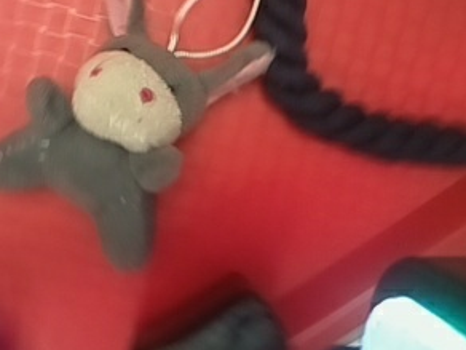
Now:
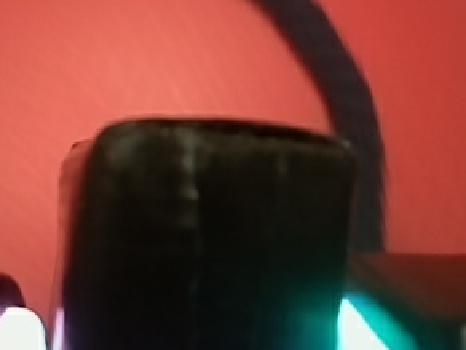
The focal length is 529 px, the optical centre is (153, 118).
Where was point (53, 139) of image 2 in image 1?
out of view
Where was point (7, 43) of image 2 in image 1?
out of view
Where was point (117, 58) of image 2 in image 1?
out of view
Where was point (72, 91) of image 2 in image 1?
out of view
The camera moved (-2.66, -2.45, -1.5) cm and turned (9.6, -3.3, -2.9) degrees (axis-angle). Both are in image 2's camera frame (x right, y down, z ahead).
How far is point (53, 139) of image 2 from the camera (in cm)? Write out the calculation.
In image 1: out of view, so can't triangulate
Estimated depth ≈ 19.7 cm
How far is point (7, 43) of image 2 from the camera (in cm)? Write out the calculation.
In image 1: out of view, so can't triangulate
Estimated depth ≈ 19.9 cm
